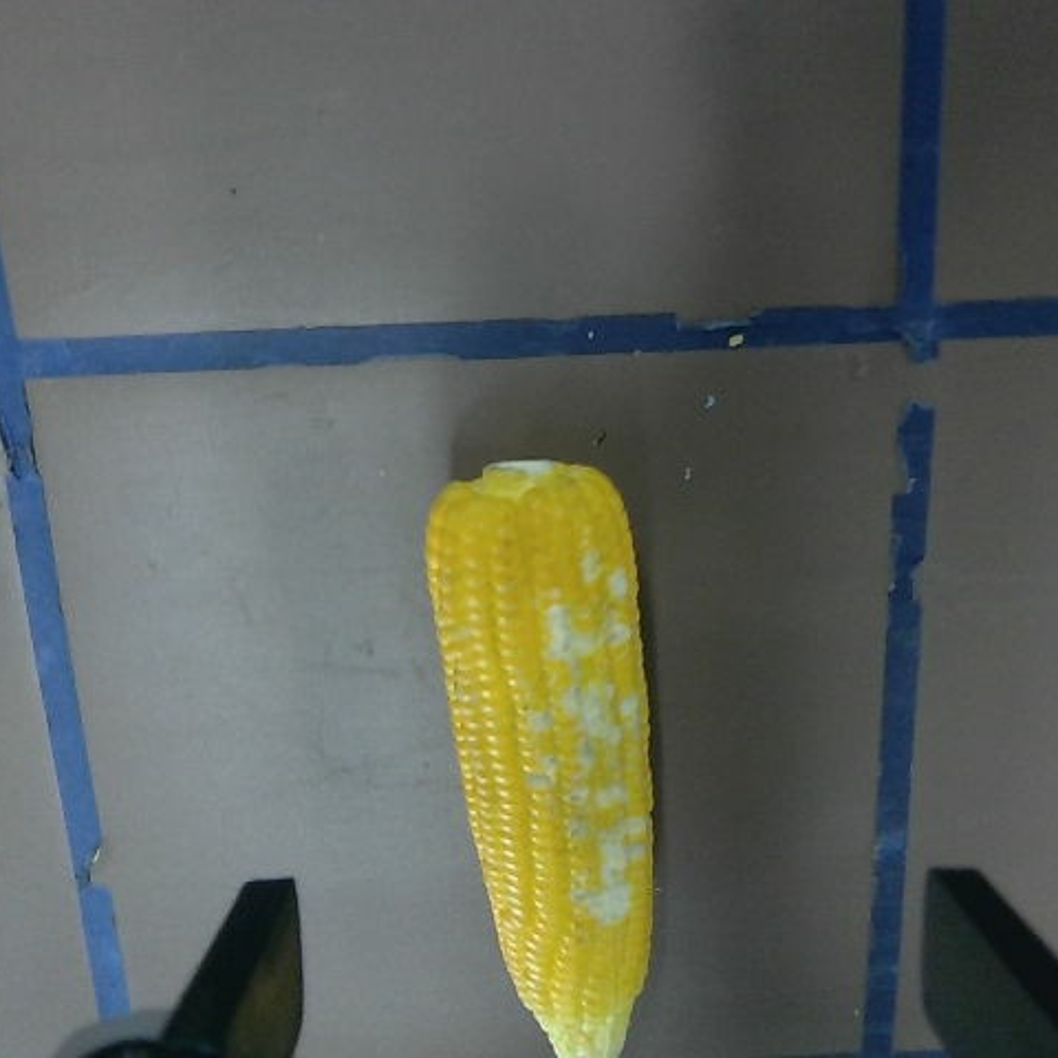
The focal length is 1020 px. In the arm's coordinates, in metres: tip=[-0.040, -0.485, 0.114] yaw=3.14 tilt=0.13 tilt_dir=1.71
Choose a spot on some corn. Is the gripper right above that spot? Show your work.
Corn: pixel (530, 556)
Where the gripper would land: (571, 689)
Offset right in the image ≈ -0.009 m
Offset up in the image ≈ 0.032 m
Image right, in the arm's axes = (cos(yaw), sin(yaw)) = (cos(3.14), sin(3.14)) = (-1.000, 0.002)
Image up, in the arm's axes = (-sin(yaw), cos(yaw)) = (-0.002, -1.000)
Move = offset right × image right + offset up × image up = -0.009 × (-1.000, 0.002) + 0.032 × (-0.002, -1.000) = (0.009, -0.032) m
New position = tip + move = (-0.040, -0.485) + (0.009, -0.032) = (-0.031, -0.517) m
Distance to move = √(0.009² + (-0.032)²) = 0.033 m
Lined up (within 0.02 m)? 0.033 ≥ 0.02, so no
